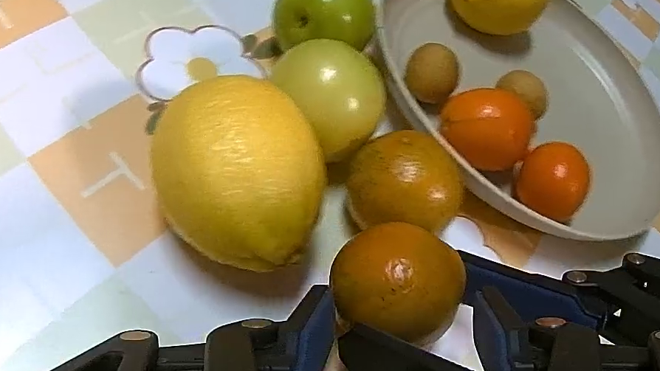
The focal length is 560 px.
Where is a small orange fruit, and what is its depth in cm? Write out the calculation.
Location: (555, 174)
Endpoints: (537, 212), (572, 145)
Size in the image = √((572 - 537)² + (212 - 145)²) = 76 px
Physical size ≈ 3.5 cm
Depth = focal length × physical size / size in the image = 560 × 3.5 / 76 = 25.8 cm
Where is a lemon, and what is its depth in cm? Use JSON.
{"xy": [239, 178], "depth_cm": 15.3}
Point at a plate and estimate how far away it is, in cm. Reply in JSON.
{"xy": [605, 111], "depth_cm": 33.7}
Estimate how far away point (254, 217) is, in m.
0.154
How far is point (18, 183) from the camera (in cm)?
16.2
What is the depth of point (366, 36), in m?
0.238
